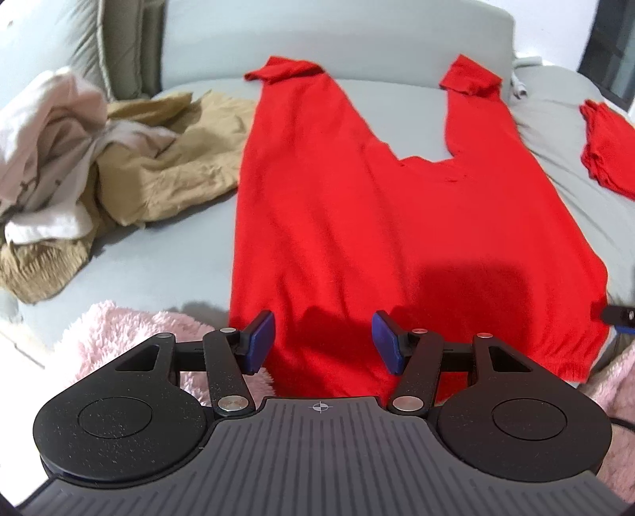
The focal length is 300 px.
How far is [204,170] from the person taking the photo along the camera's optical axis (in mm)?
284

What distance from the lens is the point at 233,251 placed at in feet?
0.790

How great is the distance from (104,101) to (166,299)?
23.3cm

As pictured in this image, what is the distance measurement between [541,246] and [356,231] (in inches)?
7.93

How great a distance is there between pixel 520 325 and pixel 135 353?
9.96 inches

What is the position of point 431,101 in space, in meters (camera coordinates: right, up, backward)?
(0.203, 0.290, -0.501)

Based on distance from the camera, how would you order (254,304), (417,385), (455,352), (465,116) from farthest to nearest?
(465,116) > (254,304) > (455,352) > (417,385)

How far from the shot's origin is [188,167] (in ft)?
0.889

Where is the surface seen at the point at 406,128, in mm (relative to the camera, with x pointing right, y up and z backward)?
(125, 189, -424)

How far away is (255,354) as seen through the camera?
0.322 ft

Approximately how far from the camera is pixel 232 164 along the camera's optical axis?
0.316 meters

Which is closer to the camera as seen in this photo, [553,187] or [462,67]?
[553,187]

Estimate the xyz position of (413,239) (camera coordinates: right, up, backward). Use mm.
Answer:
(76, 9, -255)

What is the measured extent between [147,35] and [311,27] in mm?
434

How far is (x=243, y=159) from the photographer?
32.5 cm

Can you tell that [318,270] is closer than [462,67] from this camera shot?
Yes

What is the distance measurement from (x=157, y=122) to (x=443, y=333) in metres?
0.462

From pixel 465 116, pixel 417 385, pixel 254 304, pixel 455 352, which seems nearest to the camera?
pixel 417 385

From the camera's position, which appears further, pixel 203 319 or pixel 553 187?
pixel 553 187

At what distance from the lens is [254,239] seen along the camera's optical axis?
248mm

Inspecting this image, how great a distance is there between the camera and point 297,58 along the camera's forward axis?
1.828ft

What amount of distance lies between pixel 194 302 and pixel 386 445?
8.02 inches

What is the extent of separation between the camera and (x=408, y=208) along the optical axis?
0.283m
